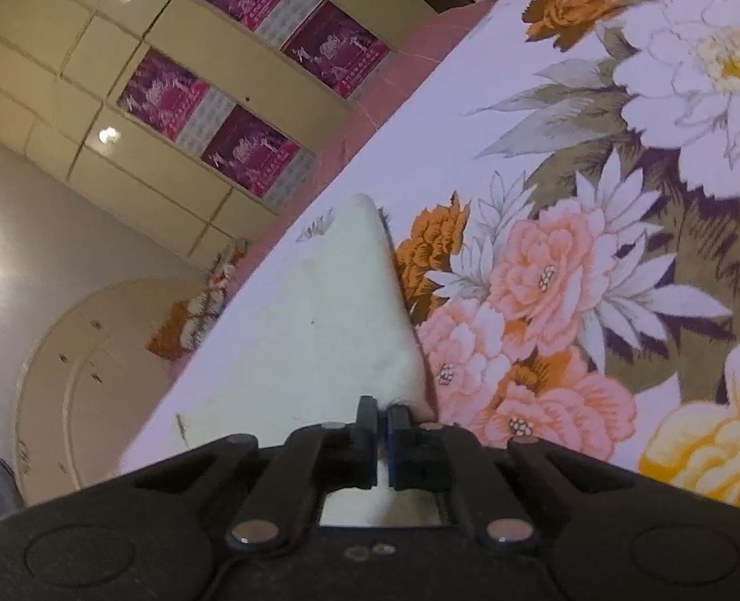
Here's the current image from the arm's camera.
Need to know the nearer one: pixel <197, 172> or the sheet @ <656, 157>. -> the sheet @ <656, 157>
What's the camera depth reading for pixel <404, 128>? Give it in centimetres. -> 34.1cm
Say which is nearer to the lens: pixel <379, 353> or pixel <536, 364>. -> pixel <536, 364>
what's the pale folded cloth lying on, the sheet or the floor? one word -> Sheet
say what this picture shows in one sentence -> A gripper's black jaws are at a pale folded cloth lying on a floral-print sheet, with a tiled wall behind.
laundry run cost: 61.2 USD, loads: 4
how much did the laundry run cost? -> 61.2 USD
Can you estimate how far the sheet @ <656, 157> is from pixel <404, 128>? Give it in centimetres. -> 24.1cm
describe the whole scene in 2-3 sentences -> The view is tilted, with dark gripper jaws along the bottom edge and a pale whitish cloth right in front of them. The cloth sits on a bedsheet printed with large pink, orange, white and yellow flowers. Behind it are cream tiles with some dark pink patterned panels, and a round beige object at the left.
